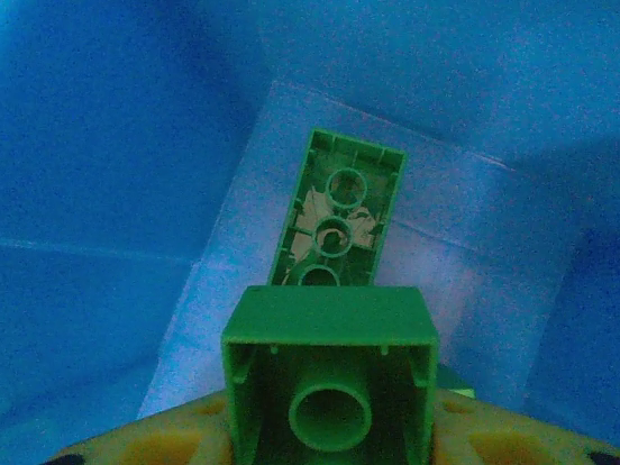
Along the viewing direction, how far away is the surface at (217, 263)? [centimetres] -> 16 centimetres.
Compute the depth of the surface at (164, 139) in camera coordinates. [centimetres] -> The depth is 11 centimetres.
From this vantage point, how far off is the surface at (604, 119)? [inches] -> Roughly 4 inches.
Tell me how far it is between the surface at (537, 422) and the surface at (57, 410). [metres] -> 0.10 metres
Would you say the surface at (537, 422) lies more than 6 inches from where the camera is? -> no
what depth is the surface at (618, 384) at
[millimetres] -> About 113 millimetres.
